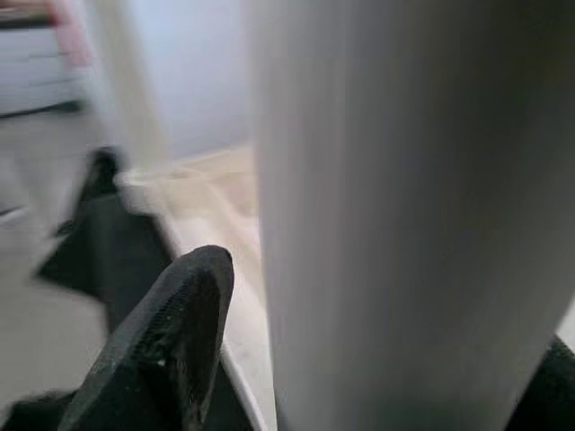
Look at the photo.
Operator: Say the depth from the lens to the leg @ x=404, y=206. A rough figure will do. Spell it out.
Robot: Eight centimetres
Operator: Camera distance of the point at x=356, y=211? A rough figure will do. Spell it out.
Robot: Eight centimetres
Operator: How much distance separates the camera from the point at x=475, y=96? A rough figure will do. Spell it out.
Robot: Seven centimetres
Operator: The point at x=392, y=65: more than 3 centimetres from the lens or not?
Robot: Yep
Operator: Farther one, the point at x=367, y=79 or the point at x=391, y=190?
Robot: The point at x=391, y=190
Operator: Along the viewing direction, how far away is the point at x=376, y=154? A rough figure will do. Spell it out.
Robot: Eight centimetres
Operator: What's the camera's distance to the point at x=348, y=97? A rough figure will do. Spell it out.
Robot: Six centimetres
